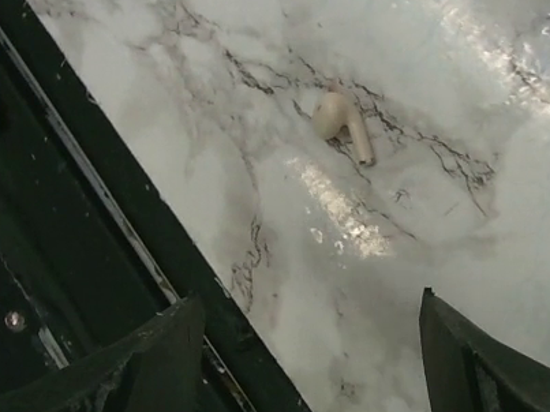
(1) camera to the point at <98, 400> distance pls
(Unit: cm) No need to be exact.
Solution: 8 cm
(2) Say the depth of the point at <48, 10>. (Unit: cm) No need to be exact.
Solution: 29 cm
(3) What depth does the camera see the point at <243, 262> at? (Unit: cm) No need to be exact.
Solution: 24 cm
(4) Distance from the point at <105, 358> to the point at <243, 262>? (Unit: cm) No need to be exact.
Solution: 13 cm
(5) how far away is the point at <105, 358> from the camera in this shot
(Unit: cm) No need to be exact.
Solution: 10 cm
(6) Pick the farther one: the point at <232, 48> or the point at <416, 212>.
Solution: the point at <232, 48>
(7) Could you estimate how far the point at <478, 148> is from the camera? (Unit: cm) No need to be exact.
Solution: 19 cm
(8) Determine the distance from the point at <416, 212> to the point at <48, 10>. (Unit: cm) No need to be exact.
Solution: 21 cm
